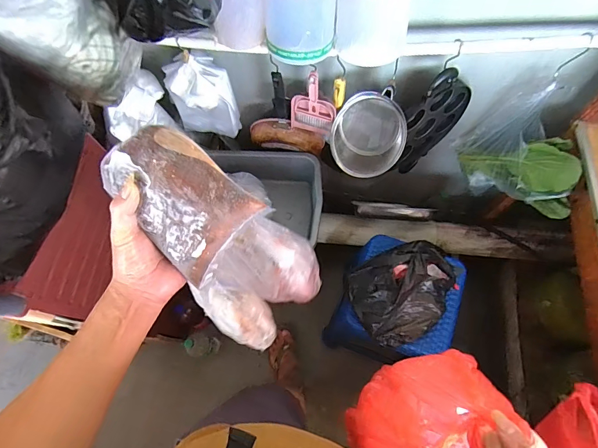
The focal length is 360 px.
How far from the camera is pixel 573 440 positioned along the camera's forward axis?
631mm

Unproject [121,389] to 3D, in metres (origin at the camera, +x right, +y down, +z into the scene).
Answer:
(-0.665, 0.619, 1.363)

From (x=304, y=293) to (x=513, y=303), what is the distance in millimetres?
1107

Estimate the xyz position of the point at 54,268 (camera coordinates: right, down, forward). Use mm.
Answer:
(-478, 88, 712)

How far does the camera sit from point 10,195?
0.41 m

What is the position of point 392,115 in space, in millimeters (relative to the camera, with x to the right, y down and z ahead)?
(239, -276, 925)

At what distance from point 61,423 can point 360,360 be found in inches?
45.96

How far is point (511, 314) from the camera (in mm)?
1405

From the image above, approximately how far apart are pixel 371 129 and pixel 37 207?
898mm

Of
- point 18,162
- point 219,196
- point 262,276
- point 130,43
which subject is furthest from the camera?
point 262,276

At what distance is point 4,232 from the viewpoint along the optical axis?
0.42m

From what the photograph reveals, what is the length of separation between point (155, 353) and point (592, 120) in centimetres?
156.9

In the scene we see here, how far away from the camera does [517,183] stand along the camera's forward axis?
96.5 centimetres

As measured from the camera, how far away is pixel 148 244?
1.243ft

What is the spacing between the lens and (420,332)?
0.93 m

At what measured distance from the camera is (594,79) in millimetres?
887

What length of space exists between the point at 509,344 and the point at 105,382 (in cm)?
147.7

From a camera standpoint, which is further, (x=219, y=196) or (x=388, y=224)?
(x=388, y=224)

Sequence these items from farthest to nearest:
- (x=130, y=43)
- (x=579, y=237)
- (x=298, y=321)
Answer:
(x=298, y=321) → (x=579, y=237) → (x=130, y=43)

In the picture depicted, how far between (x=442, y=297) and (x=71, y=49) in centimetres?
90.7

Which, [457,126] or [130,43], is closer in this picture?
[130,43]

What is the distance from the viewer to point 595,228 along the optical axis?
2.659 feet

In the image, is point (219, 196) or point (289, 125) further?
point (289, 125)
